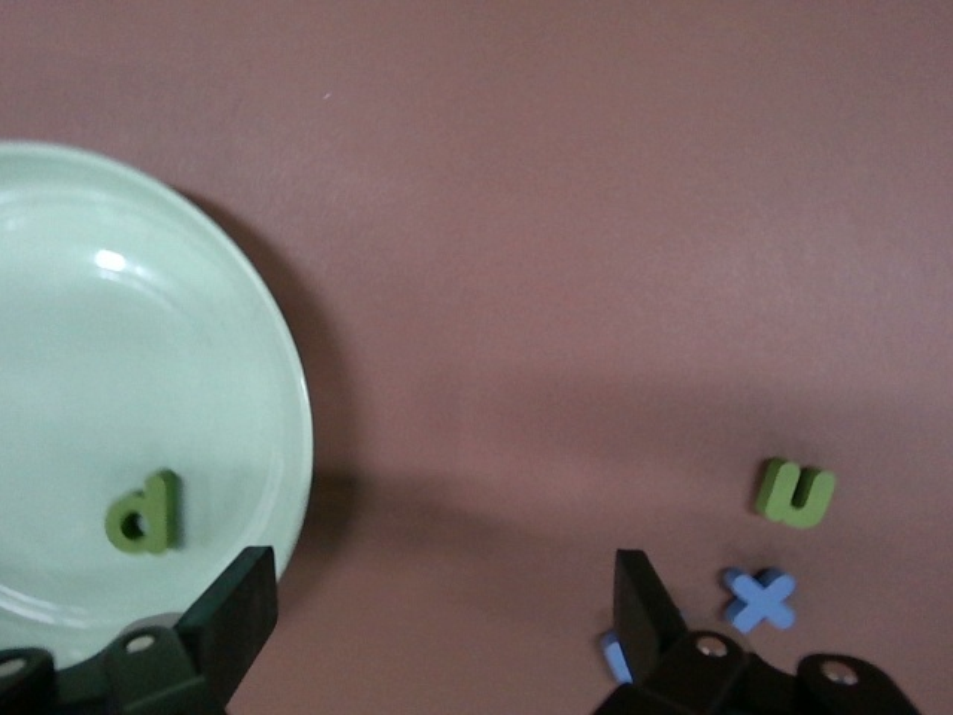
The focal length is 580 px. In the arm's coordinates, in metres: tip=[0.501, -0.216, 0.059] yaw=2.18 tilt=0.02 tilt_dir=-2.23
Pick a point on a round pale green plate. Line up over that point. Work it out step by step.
Round pale green plate: pixel (151, 358)
Where the gripper would land: (456, 507)
Gap right in the picture ≈ -0.117 m
Gap up in the picture ≈ 0.063 m
Picture right, in the arm's axes = (cos(yaw), sin(yaw)) = (cos(2.18), sin(2.18)) = (-0.572, 0.820)
Picture up, in the arm's axes = (-sin(yaw), cos(yaw)) = (-0.820, -0.572)
Move = gap right · picture right + gap up · picture up = -0.117 · (-0.572, 0.820) + 0.063 · (-0.820, -0.572) = (0.015, -0.132) m
Target = tip + move = (0.501, -0.216) + (0.015, -0.132) = (0.516, -0.348) m
Distance to move = √(0.015² + (-0.132)²) = 0.133 m
Lined up before moving (within 0.02 m)? 0.133 ≥ 0.02, so no
